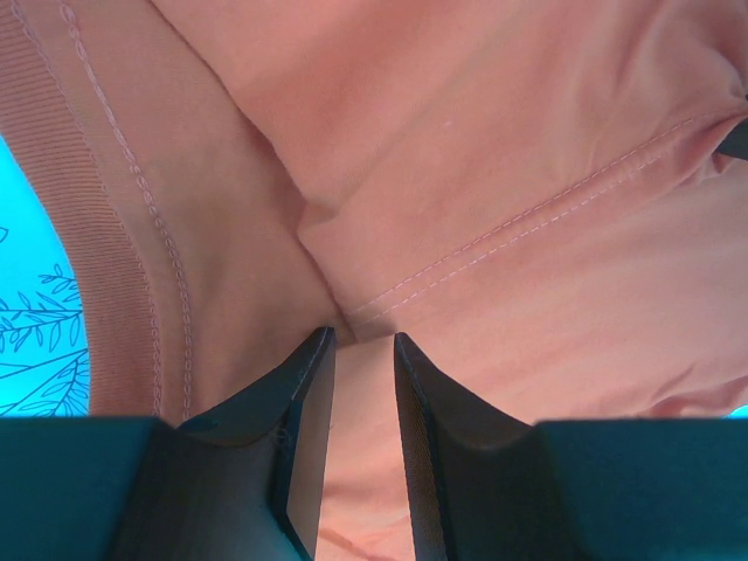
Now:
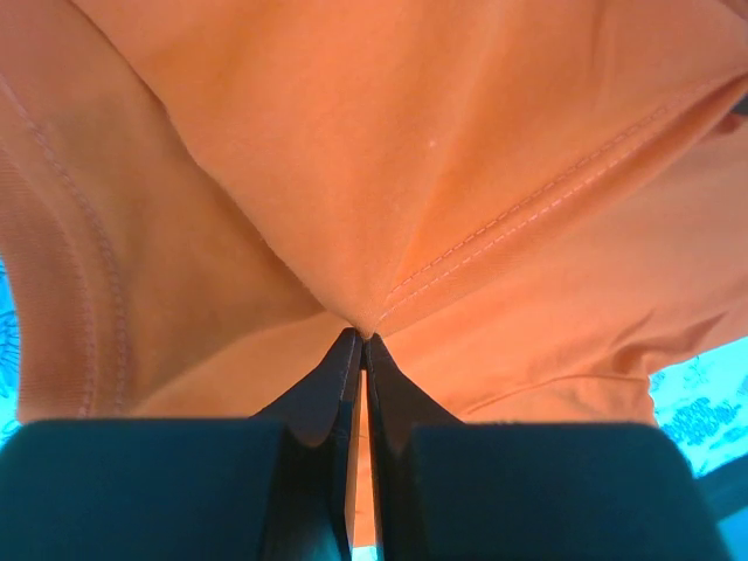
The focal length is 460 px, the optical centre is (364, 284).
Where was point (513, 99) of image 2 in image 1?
[590, 160]
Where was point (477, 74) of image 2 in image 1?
[560, 135]
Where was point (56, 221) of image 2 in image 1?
[142, 261]
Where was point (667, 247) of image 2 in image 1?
[714, 303]
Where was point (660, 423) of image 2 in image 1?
hidden
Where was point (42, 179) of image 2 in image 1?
[135, 220]
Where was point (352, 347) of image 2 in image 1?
on the gripper
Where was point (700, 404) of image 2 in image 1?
hidden
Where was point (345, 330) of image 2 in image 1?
on the gripper
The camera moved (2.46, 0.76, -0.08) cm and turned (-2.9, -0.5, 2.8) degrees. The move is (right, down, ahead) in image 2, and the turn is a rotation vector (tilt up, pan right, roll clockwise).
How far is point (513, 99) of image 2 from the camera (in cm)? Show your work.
Same point in image 1: (590, 160)
Lens distortion: small
Corrected for the turn = (590, 160) rotated by (2.9, 0.5, -2.8) degrees = (592, 123)
Shift in x = 592 - 513 = 79 px
Pixels from centre = 592 - 364 = 228 px
Depth = (focal length * move right - pixels from centre * move ahead) / shift = (460 * 2.46 - 228 * (-0.08)) / 79 = (1131.6 - (-18.24)) / 79 = 1149.84 / 79 = 14.6 cm
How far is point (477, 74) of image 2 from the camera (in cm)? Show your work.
Same point in image 1: (560, 135)
Lens distortion: small
Corrected for the turn = (560, 135) rotated by (2.9, 0.5, -2.8) degrees = (560, 98)
Shift in x = 560 - 477 = 83 px
Pixels from centre = 560 - 364 = 196 px
Depth = (focal length * move right - pixels from centre * move ahead) / shift = (460 * 2.46 - 196 * (-0.08)) / 83 = (1131.6 - (-15.68)) / 83 = 1147.28 / 83 = 13.8 cm
